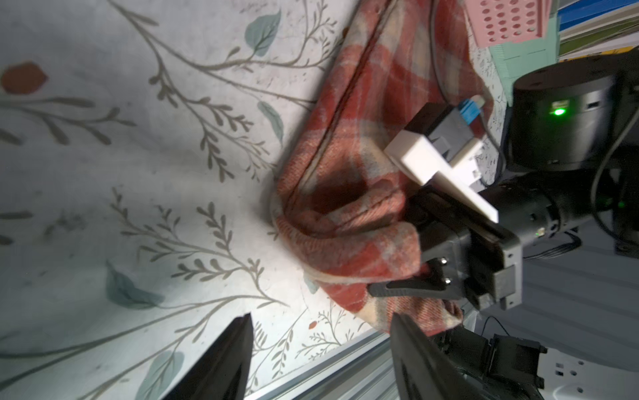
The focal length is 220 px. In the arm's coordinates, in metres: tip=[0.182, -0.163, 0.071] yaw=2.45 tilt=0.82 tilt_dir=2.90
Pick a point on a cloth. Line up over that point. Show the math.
Cloth: pixel (342, 190)
Where the gripper would land: (253, 278)
Offset right in the picture ≈ 0.065 m
Offset up in the picture ≈ 0.046 m
Picture right, in the arm's axes = (cos(yaw), sin(yaw)) = (cos(2.45), sin(2.45)) = (-0.770, 0.638)
Picture up, in the arm's axes = (-sin(yaw), cos(yaw)) = (-0.638, -0.770)
Move = offset right × picture right + offset up × picture up = 0.065 × (-0.770, 0.638) + 0.046 × (-0.638, -0.770) = (-0.079, 0.006) m
Target = tip + move = (0.182, -0.163) + (-0.079, 0.006) = (0.103, -0.157) m
Distance to move = √((-0.079)² + 0.006²) = 0.079 m
Lined up to begin with (within 0.02 m)? 0.079 ≥ 0.02, so no
